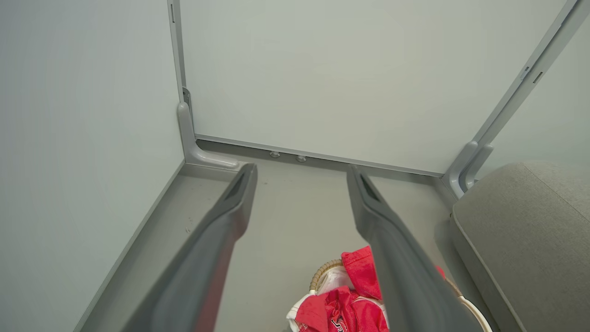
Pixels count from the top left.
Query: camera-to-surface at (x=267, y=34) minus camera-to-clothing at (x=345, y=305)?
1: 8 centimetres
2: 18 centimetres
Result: 2
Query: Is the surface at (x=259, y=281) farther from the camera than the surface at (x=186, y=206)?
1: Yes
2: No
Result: 2
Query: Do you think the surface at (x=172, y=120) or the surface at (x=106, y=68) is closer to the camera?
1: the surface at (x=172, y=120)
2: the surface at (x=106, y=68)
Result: 2
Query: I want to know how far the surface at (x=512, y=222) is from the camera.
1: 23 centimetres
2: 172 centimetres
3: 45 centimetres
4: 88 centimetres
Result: 3
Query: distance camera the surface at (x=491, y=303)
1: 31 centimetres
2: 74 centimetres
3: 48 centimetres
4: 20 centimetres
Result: 3
